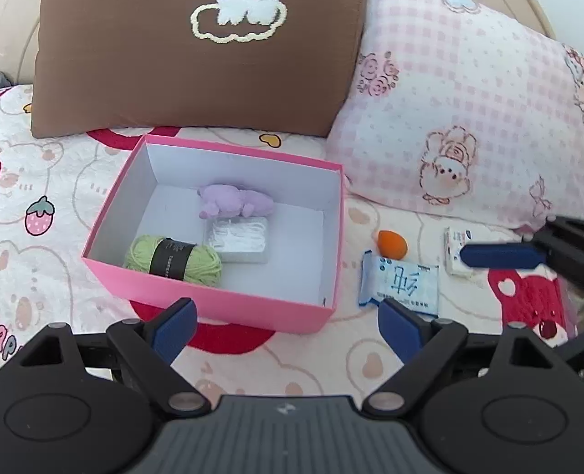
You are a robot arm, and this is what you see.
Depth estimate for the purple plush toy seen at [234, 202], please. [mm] 461 millimetres
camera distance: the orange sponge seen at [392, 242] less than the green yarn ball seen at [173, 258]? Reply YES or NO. NO
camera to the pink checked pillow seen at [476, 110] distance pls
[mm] 479 millimetres
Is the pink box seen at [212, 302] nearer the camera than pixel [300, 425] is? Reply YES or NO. NO
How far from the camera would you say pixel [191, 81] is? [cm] 50.7 centimetres
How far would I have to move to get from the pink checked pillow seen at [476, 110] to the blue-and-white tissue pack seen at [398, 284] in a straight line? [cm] 31.8 centimetres
